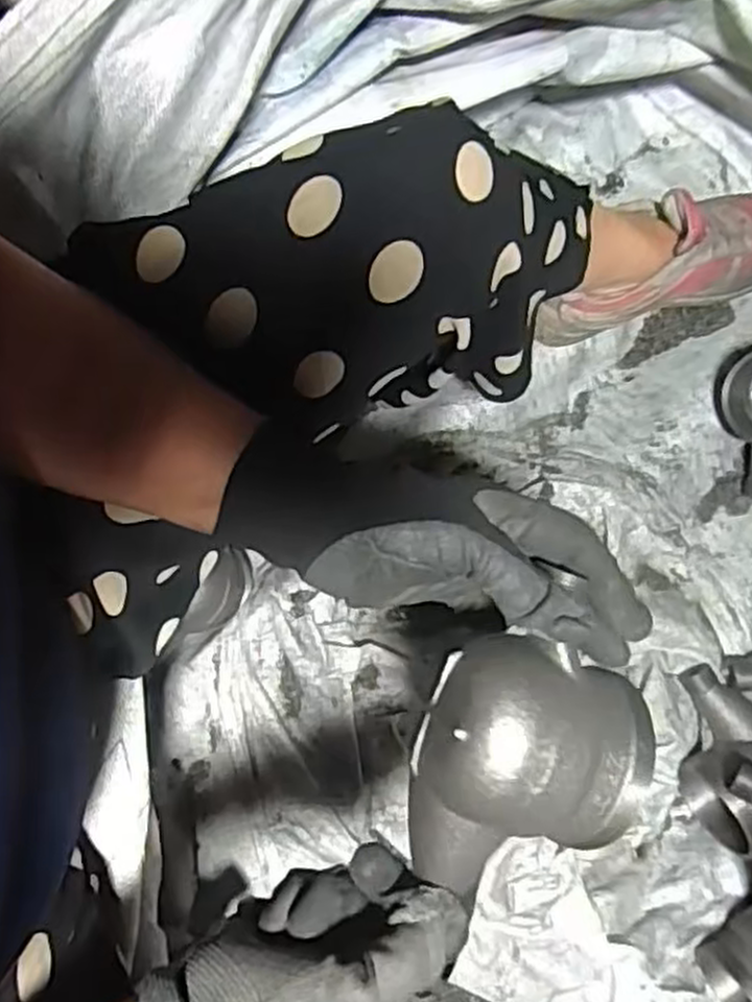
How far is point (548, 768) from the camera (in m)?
0.306
